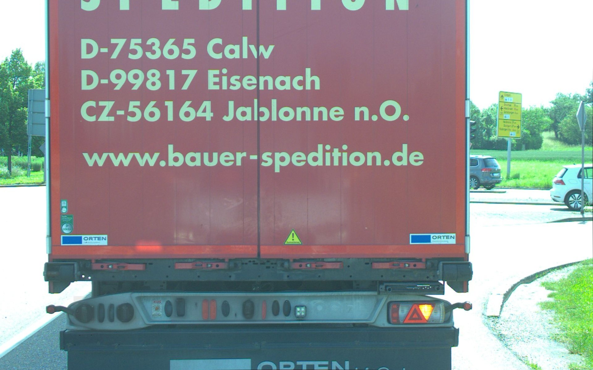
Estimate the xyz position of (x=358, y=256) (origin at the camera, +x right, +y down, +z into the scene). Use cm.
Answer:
(38, 45, 634)

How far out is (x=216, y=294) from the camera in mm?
8563

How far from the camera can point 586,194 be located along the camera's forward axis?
32776mm

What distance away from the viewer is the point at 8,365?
792cm

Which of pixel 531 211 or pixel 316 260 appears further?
pixel 531 211

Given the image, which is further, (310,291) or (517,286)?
(517,286)

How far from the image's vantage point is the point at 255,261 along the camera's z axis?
6.30 meters

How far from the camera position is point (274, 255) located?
6.33 m

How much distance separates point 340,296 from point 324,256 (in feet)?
7.51

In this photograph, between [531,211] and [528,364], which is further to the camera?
[531,211]

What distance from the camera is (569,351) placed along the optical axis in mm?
9135

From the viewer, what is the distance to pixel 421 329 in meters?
6.47

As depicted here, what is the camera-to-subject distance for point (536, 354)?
29.8ft

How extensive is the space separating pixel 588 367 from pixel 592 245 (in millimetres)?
13117

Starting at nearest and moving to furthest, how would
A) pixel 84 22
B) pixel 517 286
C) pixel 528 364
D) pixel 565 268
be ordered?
pixel 84 22, pixel 528 364, pixel 517 286, pixel 565 268

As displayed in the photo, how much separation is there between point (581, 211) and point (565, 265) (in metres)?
16.4

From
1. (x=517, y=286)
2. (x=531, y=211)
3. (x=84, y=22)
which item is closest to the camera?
(x=84, y=22)

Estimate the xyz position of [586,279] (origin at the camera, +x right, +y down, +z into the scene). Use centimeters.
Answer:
(397, 133, 1440)

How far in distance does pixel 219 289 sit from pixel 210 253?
2222mm

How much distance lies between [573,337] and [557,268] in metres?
5.98

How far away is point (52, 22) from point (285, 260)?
1.94 m

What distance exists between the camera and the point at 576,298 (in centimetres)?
1220

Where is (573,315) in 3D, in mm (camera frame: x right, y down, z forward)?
(2906, 1386, 11012)
